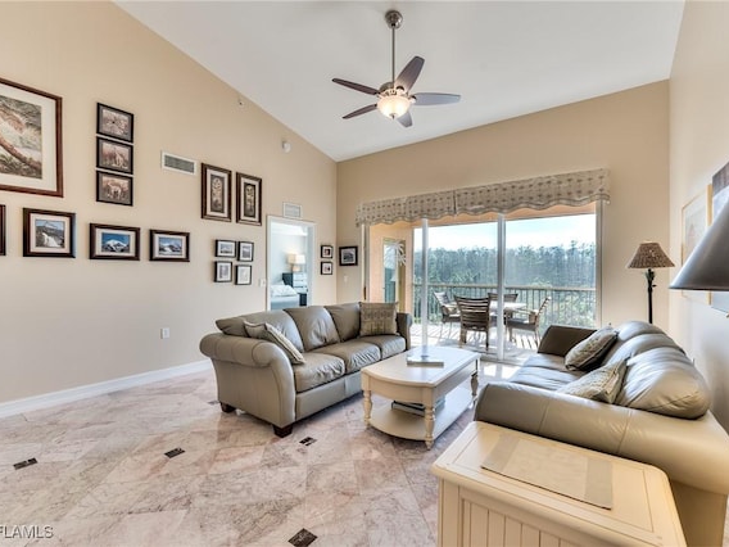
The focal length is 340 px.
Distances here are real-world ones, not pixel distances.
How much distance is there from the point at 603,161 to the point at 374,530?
435 cm

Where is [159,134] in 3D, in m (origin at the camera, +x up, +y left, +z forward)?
(1.63, 2.39, 4.05)

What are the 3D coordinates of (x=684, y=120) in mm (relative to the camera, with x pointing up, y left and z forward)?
(1350, -2826, 2902)

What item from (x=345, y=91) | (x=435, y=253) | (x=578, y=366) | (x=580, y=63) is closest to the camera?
(x=578, y=366)

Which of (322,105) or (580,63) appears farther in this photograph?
(322,105)

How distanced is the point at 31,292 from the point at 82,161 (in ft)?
4.45

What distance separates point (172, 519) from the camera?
1813 mm

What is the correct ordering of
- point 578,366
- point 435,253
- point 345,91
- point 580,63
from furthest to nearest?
1. point 435,253
2. point 345,91
3. point 580,63
4. point 578,366

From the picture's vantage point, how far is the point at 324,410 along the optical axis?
3122 millimetres

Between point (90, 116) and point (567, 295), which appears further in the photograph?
point (567, 295)

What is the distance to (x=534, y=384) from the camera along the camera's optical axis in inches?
93.5

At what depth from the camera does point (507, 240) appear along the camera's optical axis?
468cm

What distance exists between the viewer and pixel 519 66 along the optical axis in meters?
3.46

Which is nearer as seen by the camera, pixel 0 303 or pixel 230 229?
pixel 0 303

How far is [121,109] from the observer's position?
3737mm

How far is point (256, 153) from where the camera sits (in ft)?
16.4

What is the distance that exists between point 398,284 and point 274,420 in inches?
152

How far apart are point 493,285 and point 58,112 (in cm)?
532

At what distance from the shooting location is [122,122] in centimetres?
374

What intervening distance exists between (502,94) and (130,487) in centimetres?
491

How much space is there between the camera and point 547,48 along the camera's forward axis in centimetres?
319

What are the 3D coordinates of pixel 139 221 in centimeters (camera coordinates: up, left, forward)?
(59, 254, 392)

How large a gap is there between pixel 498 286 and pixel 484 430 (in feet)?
11.6
